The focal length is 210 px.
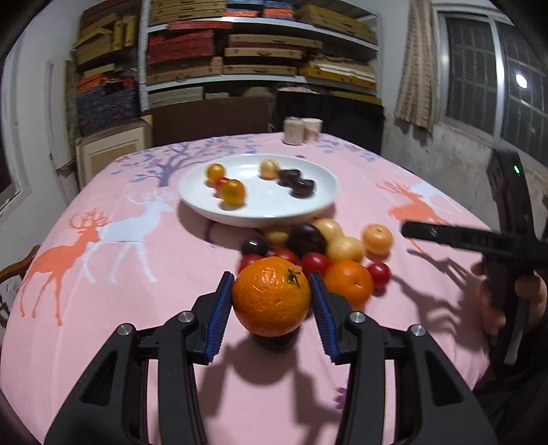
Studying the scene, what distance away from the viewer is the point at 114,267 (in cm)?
19.7

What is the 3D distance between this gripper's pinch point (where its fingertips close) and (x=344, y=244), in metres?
0.10

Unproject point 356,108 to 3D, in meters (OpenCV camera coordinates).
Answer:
(0.683, -0.938, 1.397)

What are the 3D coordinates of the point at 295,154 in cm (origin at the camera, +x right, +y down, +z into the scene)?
(6.9, -20.3, 57.2)

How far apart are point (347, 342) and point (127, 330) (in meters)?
0.09

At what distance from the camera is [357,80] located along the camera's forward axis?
1303 mm

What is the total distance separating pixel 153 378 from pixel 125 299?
91 mm

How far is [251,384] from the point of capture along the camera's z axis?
0.12 metres

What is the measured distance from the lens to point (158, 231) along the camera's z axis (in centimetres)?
26.2

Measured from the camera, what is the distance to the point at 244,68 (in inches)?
45.07

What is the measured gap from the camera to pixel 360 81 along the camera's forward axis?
4.315 ft

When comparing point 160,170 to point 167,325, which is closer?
point 167,325

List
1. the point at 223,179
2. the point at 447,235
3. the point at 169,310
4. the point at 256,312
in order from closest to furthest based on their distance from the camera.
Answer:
the point at 256,312
the point at 447,235
the point at 169,310
the point at 223,179

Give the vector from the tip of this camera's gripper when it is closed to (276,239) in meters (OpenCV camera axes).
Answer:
(0.006, -0.019, 0.104)

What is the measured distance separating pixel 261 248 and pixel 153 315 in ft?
0.42

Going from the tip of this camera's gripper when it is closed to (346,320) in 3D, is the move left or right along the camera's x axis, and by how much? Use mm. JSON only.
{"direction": "right", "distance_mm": 30}

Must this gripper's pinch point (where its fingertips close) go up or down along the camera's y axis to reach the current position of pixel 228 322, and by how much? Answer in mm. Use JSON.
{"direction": "down", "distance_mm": 48}

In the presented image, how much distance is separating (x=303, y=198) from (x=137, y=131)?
134.7cm

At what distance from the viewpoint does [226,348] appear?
143mm

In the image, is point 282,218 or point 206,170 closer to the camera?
point 282,218

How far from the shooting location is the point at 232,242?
254 millimetres

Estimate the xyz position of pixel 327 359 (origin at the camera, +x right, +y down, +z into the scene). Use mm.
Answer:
(45, 105, 136)

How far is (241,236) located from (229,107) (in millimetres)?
1322

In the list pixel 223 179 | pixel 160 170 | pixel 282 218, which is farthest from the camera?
pixel 160 170

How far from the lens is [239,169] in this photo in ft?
1.36

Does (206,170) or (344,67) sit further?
(344,67)

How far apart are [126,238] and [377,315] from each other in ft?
1.04
